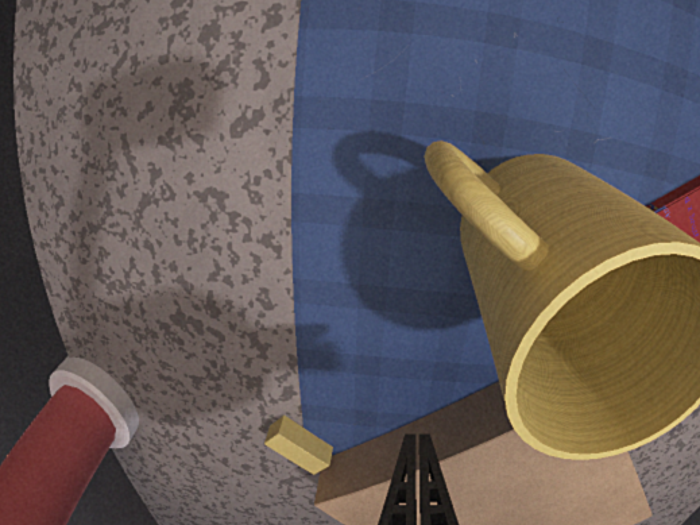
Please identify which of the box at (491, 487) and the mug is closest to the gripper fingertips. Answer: the mug
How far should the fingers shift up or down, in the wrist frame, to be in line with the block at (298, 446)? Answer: 103 millimeters down
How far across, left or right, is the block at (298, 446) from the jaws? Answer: 78 millimeters to the left
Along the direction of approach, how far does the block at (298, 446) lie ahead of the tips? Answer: 83 millimeters
